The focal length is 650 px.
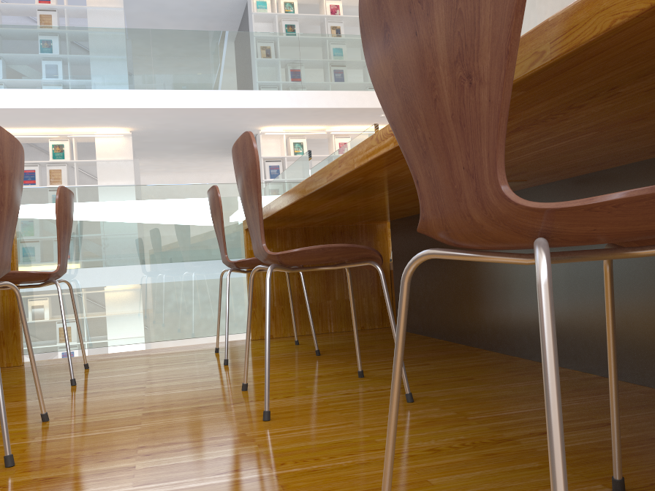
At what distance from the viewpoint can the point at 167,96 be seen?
7755 mm

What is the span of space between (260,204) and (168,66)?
684cm

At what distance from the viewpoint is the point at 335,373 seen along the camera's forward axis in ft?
6.87

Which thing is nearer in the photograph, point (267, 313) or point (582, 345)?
point (267, 313)

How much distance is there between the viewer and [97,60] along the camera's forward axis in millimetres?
7684

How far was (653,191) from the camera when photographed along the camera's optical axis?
50 cm

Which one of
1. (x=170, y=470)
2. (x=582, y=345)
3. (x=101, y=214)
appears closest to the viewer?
(x=170, y=470)

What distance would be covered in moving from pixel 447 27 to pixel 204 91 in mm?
7633

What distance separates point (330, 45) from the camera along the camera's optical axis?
27.6ft

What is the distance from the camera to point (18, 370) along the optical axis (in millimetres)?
2711

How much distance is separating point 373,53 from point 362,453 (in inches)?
29.2

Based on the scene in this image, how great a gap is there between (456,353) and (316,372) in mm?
558

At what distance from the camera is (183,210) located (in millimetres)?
3225

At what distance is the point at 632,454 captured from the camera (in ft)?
3.56

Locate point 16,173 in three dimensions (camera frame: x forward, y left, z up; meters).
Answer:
(1.50, 0.72, 0.17)

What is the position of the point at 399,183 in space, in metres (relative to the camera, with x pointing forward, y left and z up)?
(1.73, -0.19, 0.16)

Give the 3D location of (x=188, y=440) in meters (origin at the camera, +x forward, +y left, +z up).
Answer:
(1.38, 0.30, -0.42)

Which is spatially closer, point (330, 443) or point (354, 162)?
point (330, 443)

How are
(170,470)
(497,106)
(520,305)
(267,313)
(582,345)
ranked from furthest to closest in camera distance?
(520,305), (582,345), (267,313), (170,470), (497,106)

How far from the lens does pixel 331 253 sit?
1.60 m

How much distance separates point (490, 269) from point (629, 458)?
1288 mm

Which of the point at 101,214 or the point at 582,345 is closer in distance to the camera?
the point at 582,345

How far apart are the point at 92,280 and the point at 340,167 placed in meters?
1.96
